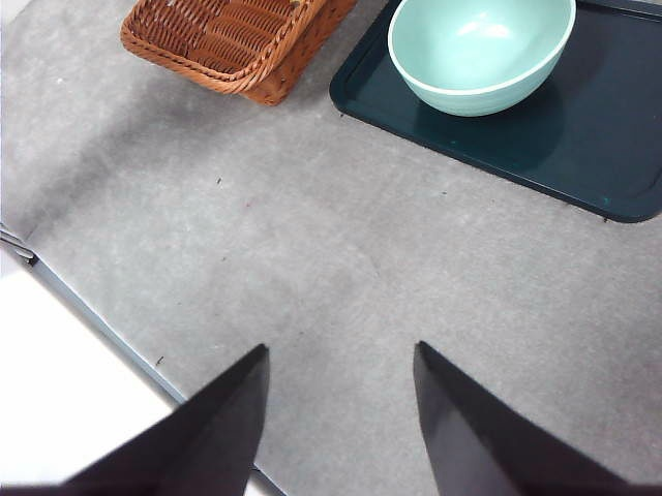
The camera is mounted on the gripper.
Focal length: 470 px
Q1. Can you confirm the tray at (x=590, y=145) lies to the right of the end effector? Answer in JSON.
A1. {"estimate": true}

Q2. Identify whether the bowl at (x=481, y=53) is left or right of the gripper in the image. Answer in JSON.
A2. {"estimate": "right"}

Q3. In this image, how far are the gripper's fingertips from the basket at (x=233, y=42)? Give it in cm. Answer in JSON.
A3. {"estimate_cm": 42.8}

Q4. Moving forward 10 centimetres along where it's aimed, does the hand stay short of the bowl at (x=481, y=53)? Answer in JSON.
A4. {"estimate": true}

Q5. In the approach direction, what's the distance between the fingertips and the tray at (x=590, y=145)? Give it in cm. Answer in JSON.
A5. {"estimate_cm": 21.1}

